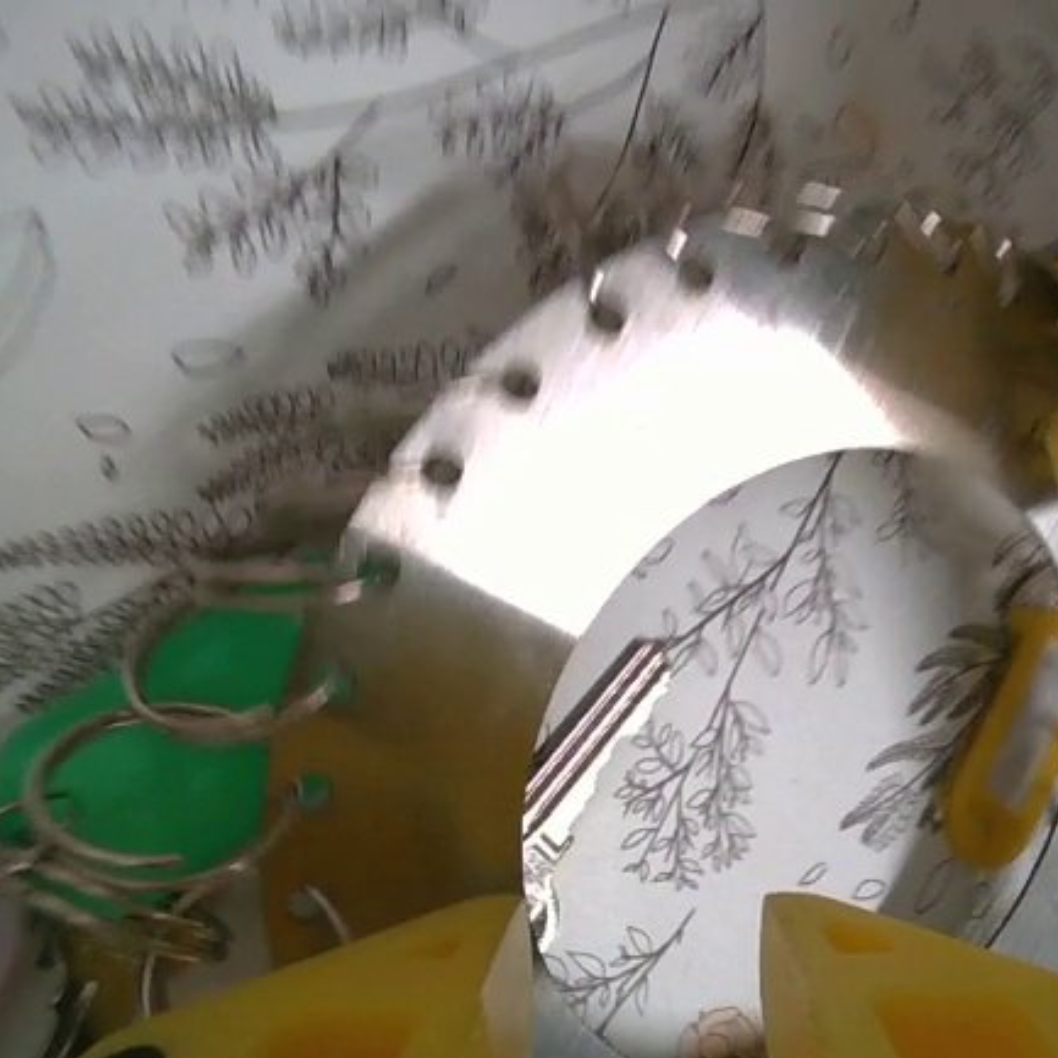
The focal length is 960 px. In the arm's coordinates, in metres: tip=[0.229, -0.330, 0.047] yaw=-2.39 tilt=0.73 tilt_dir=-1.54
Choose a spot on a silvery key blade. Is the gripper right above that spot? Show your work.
Silvery key blade: pixel (585, 734)
Going straight down, the gripper lands at: (522, 877)
Error right in the picture ~ 0.009 m
Error up in the picture ~ 0.018 m
Picture right, in the arm's axes = (cos(yaw), sin(yaw)) = (cos(-2.39), sin(-2.39)) = (-0.731, -0.683)
Picture up, in the arm's axes = (-sin(yaw), cos(yaw)) = (0.683, -0.731)
Move = error right * picture right + error up * picture up = 0.009 * (-0.731, -0.683) + 0.018 * (0.683, -0.731) = (0.006, -0.019) m
Target = tip + move = (0.229, -0.330) + (0.006, -0.019) = (0.235, -0.349) m
Length of the move = sqrt(0.006**2 + (-0.019)**2) = 0.01992 m
Lined up (within 0.02 m)? 0.01992 < 0.02, so yes
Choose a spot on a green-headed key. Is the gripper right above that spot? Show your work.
Green-headed key: pixel (108, 783)
Going straight down, the gripper lands at: (522, 877)
Error right in the picture ~ -0.047 m
Error up in the picture ~ 0.015 m
Picture right, in the arm's axes = (cos(yaw), sin(yaw)) = (cos(-2.39), sin(-2.39)) = (-0.731, -0.683)
Picture up, in the arm's axes = (-sin(yaw), cos(yaw)) = (0.683, -0.731)
Move = error right * picture right + error up * picture up = -0.047 * (-0.731, -0.683) + 0.015 * (0.683, -0.731) = (0.045, 0.021) m
Target = tip + move = (0.229, -0.330) + (0.045, 0.021) = (0.274, -0.309) m
Length of the move = sqrt(0.045**2 + 0.021**2) = 0.050 m
Lined up (within 0.02 m)? 0.050 >= 0.02, so no
